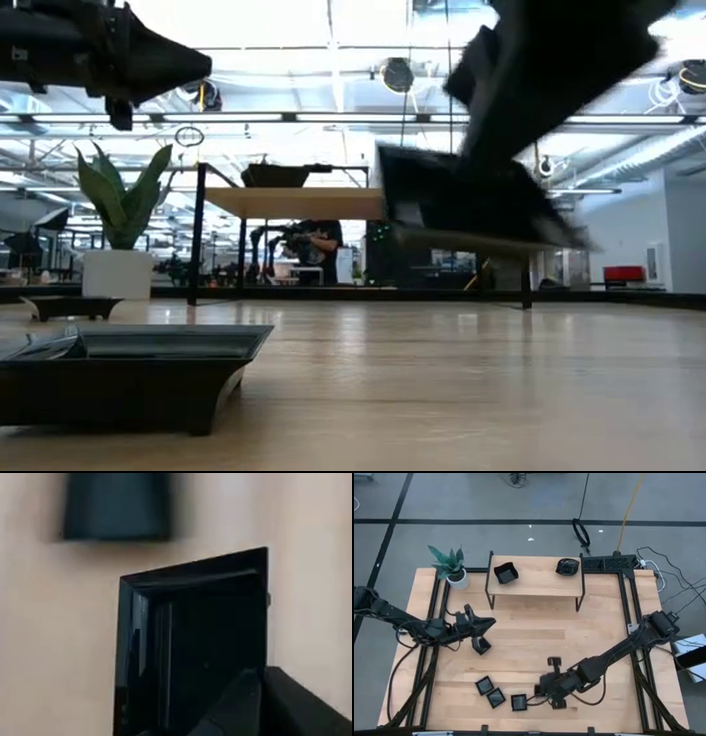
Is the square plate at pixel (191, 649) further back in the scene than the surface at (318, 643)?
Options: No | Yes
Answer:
No
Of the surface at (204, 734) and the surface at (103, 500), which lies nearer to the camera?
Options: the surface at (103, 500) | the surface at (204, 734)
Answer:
the surface at (204, 734)
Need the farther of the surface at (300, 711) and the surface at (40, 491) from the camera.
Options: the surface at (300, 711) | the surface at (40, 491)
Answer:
the surface at (40, 491)
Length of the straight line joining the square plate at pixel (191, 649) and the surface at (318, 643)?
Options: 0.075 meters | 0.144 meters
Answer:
0.075 meters
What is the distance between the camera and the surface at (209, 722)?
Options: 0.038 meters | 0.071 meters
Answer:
0.071 meters
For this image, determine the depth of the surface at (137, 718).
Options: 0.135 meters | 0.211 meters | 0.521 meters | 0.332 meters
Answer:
0.135 meters
